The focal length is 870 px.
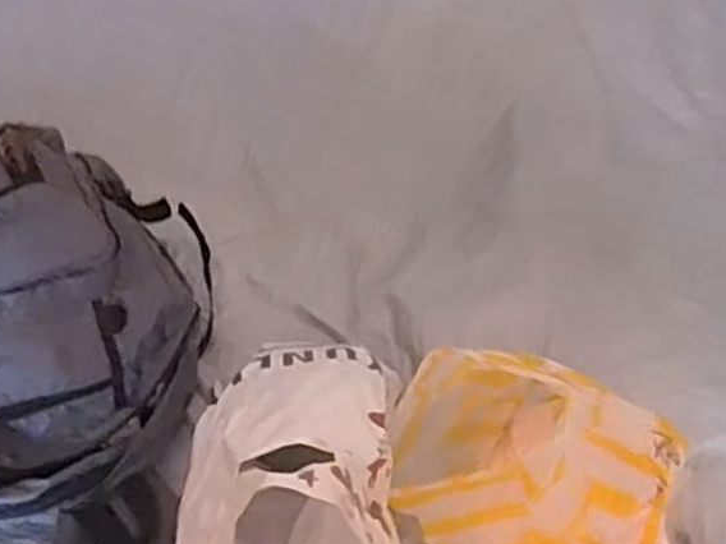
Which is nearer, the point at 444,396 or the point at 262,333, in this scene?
the point at 444,396

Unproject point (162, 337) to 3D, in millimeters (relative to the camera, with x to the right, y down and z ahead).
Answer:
(-186, 61, 794)

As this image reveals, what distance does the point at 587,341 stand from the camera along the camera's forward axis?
3.033 ft

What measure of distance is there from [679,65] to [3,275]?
3.244 ft

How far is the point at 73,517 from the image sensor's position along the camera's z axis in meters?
0.74

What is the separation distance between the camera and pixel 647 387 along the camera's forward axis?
909 millimetres

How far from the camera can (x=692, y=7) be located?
136.8cm

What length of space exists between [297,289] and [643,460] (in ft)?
1.32

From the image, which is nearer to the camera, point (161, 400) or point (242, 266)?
point (161, 400)

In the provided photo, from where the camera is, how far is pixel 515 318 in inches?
37.79

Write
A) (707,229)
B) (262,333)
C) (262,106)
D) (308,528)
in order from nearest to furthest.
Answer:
(308,528), (262,333), (707,229), (262,106)

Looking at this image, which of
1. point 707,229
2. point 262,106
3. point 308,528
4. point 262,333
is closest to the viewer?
point 308,528

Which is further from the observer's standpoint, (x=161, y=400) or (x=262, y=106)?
(x=262, y=106)

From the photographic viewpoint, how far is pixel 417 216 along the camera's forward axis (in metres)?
1.07

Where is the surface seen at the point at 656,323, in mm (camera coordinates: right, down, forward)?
(306, 54, 942)

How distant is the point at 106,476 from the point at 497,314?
1.468 ft

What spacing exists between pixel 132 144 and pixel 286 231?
222 millimetres

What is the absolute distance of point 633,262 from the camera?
0.98 metres

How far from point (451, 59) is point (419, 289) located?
41.0cm

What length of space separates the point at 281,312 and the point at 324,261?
0.10m

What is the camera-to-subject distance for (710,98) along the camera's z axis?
4.115 feet

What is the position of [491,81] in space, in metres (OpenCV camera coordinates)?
(0.174, -0.263, 1.212)

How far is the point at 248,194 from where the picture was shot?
3.412ft
